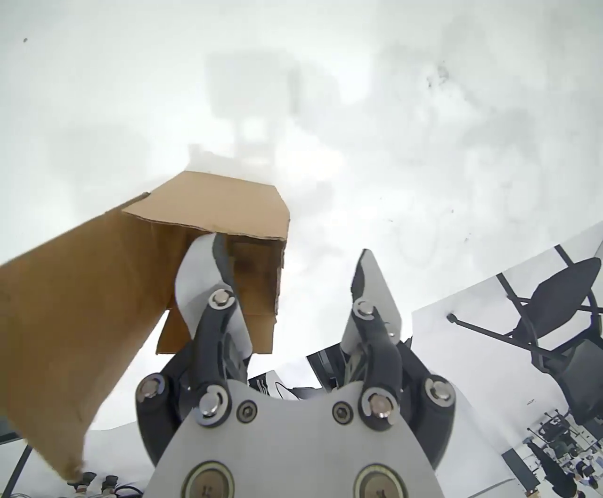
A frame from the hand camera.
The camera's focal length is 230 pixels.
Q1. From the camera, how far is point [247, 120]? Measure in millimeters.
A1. 177

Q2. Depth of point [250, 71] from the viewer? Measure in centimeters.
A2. 16.3

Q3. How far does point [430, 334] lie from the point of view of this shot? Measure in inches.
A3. 53.7

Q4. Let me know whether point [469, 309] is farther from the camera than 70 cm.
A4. yep

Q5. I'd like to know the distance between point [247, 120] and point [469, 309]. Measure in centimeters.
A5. 177.6

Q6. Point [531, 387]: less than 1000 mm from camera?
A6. nope

